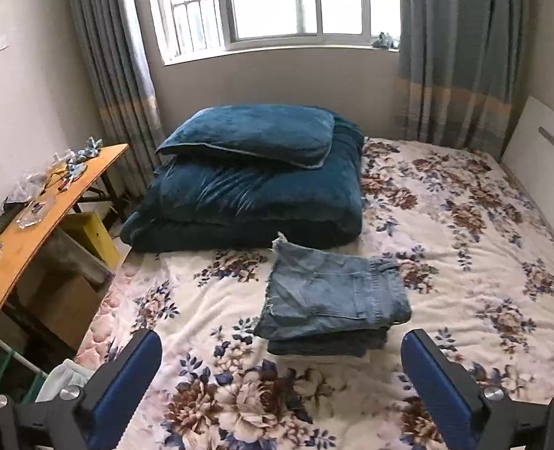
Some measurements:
1. How far is the orange side table located at (35, 230) to the pillow located at (249, 135)?
~99.4 cm
2. Which one is more distant from the lens: the floral bed located at (493, 255) or pixel (516, 140)?
Pixel (516, 140)
3. Compare pixel (513, 173) with the dark blue folded quilt located at (249, 202): which one is closer to the camera?
The dark blue folded quilt located at (249, 202)
